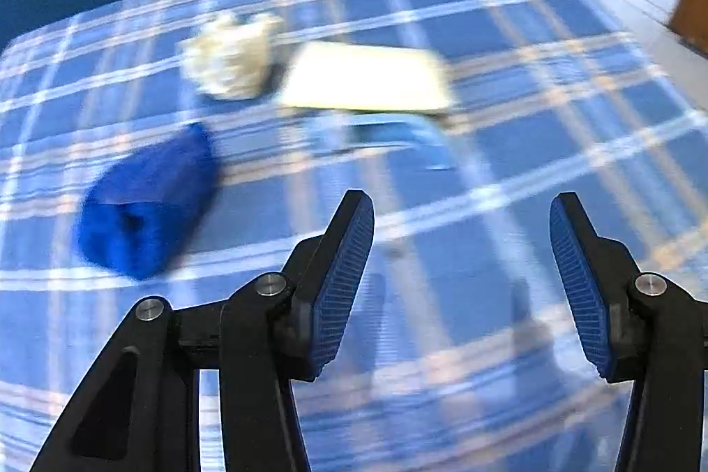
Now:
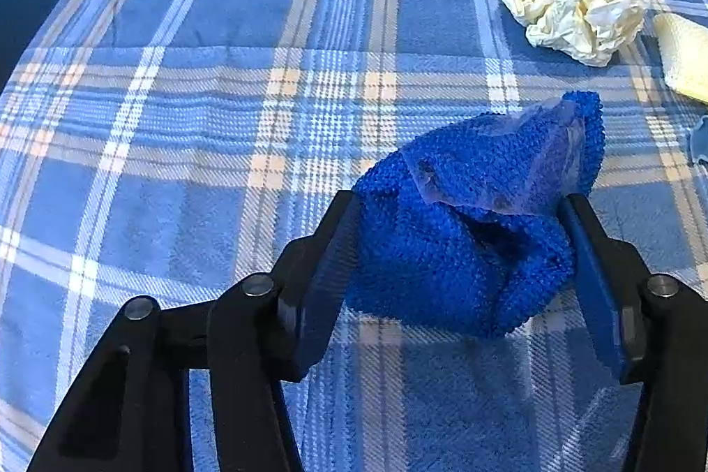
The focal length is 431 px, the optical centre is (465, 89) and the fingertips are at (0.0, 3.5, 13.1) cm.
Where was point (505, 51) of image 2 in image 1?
[194, 103]
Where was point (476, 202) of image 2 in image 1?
[115, 195]
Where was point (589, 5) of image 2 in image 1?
[208, 61]
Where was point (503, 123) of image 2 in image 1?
[144, 153]
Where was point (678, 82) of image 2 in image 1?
[289, 97]
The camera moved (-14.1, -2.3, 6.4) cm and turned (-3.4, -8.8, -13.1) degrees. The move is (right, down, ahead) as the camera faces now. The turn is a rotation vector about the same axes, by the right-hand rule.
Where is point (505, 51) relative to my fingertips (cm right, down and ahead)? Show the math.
Same point in image 1: (194, 103)
Lens distortion: too large to triangulate
Depth ≈ 18.2 cm
Right of the camera = (x - centre x) · depth / focal length = (505 - 465) · 18.2 / 431 = 1.7 cm
Down from the camera = (y - centre y) · depth / focal length = (51 - 89) · 18.2 / 431 = -1.6 cm
From the fingertips = (right, down, depth) - fingertips = (1.7, -1.6, 18.2) - (0.0, 3.5, 13.1) = (1.7, -5.1, 5.1) cm
Is that point where the fingertips would close? no
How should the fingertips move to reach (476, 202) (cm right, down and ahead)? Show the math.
Same point in image 1: (115, 195)
Lens distortion: too large to triangulate
Depth ≈ 10.2 cm
Right of the camera = (x - centre x) · depth / focal length = (476 - 465) · 10.2 / 431 = 0.3 cm
Down from the camera = (y - centre y) · depth / focal length = (202 - 89) · 10.2 / 431 = 2.7 cm
From the fingertips = (right, down, depth) - fingertips = (0.3, 2.7, 10.2) - (0.0, 3.5, 13.1) = (0.3, -0.8, -2.9) cm
Is that point where the fingertips would close? maybe
